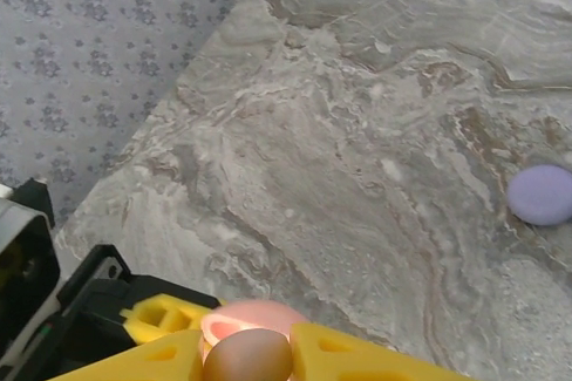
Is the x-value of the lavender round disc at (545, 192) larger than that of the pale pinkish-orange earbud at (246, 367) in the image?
yes
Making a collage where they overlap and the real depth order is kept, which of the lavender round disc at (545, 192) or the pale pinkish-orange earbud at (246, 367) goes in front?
the pale pinkish-orange earbud
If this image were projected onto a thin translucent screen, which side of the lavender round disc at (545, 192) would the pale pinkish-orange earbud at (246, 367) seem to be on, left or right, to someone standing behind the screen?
right
